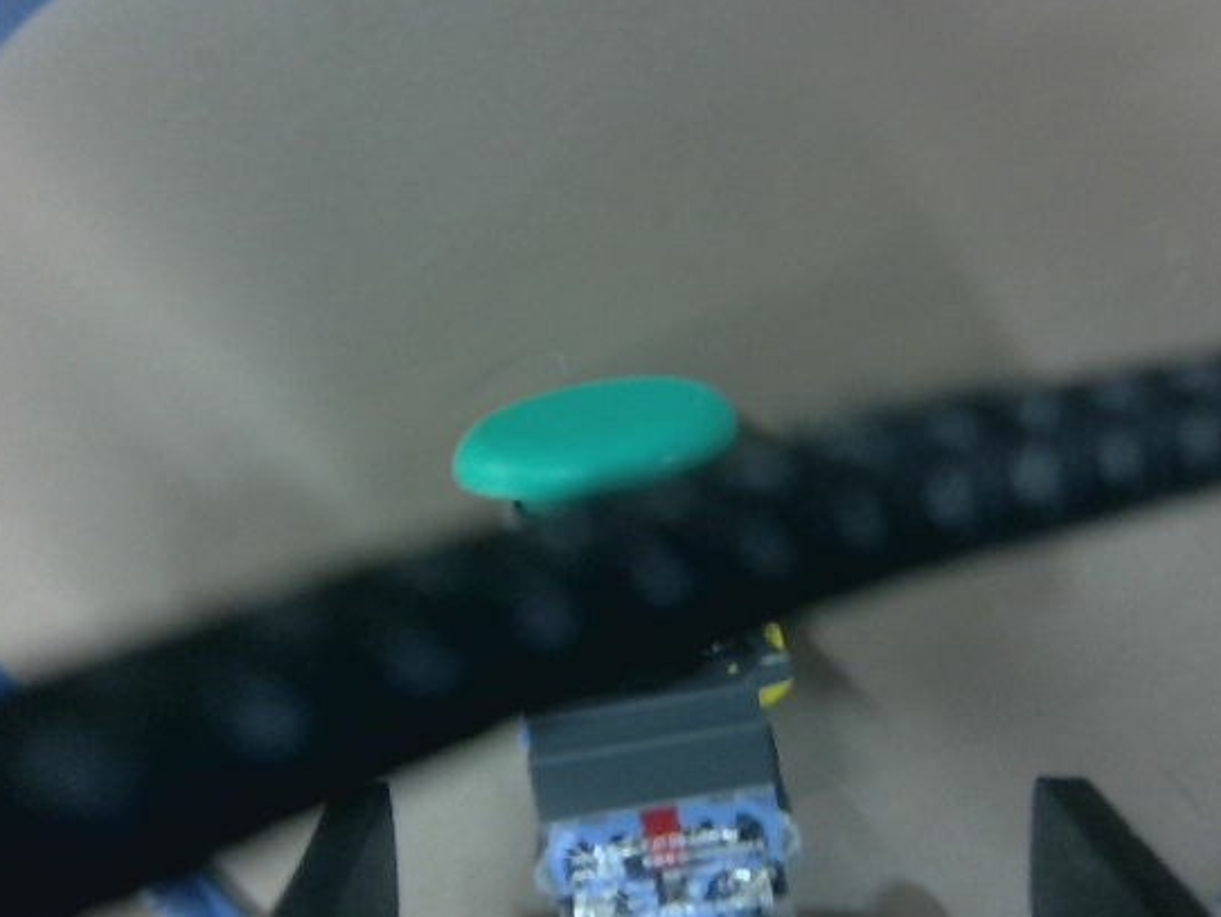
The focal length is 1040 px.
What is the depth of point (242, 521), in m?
0.166
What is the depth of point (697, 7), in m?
0.153
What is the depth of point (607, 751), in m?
0.142
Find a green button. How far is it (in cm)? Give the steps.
Location: (580, 440)
Edge pixels: (453, 470), (732, 407)
Size in the image = sqrt((732 - 453)^2 + (470 - 407)^2) = 286 px
Actual size ≈ 4.2 cm
Distance = focal length * actual size / size in the image = 1040 * 4.2 / 286 = 15.3 cm
